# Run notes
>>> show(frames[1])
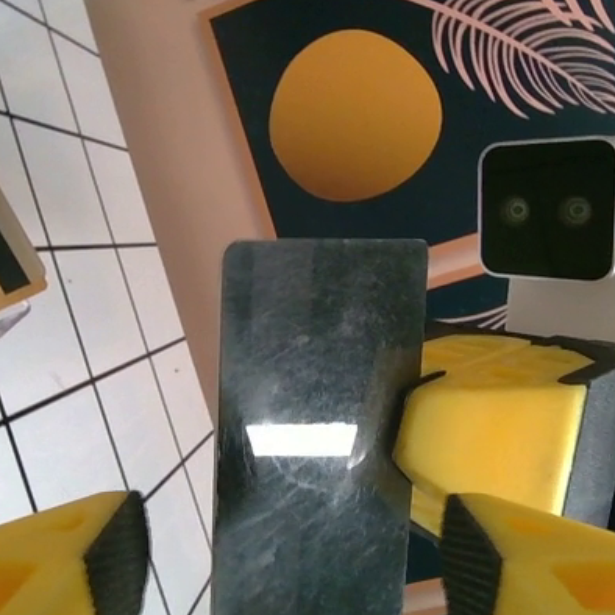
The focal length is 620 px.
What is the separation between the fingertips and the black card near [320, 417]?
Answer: 2.4 cm
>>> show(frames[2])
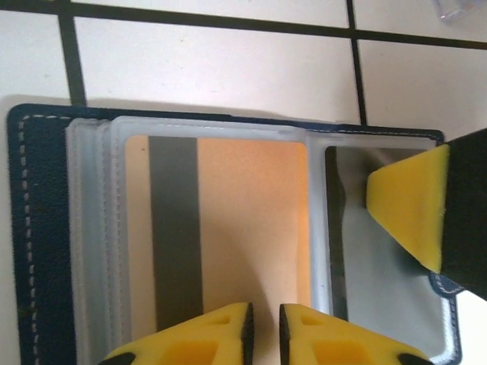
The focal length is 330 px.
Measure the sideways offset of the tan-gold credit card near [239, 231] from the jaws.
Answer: left 0.8 cm
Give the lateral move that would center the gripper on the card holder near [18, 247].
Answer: left 6.2 cm
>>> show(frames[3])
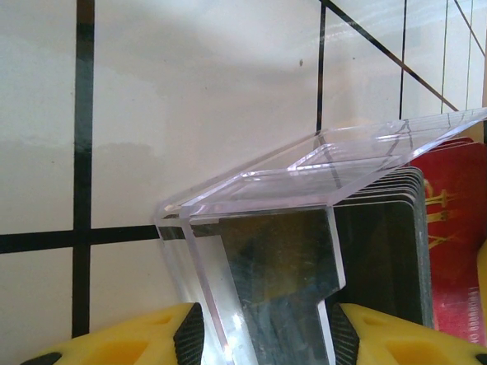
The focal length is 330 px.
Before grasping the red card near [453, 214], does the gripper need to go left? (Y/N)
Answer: N
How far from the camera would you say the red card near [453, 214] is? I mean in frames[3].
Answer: 10.7 cm
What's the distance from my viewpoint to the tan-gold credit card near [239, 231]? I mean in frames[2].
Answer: 9.6 cm
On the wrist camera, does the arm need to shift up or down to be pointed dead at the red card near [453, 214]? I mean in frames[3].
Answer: up
